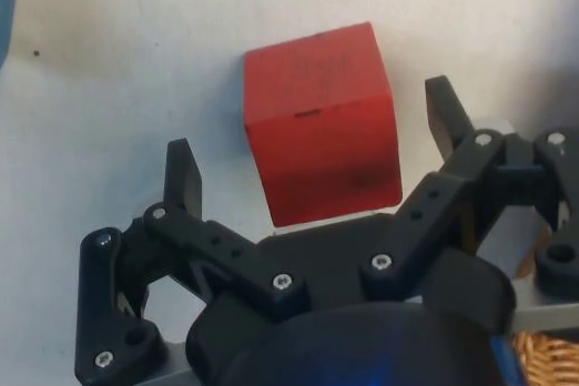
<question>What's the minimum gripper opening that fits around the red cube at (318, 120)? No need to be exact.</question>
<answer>About 5 cm</answer>
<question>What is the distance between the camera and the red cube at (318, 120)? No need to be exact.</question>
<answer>About 22 cm</answer>
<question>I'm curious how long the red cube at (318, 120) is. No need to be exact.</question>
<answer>About 7 cm</answer>
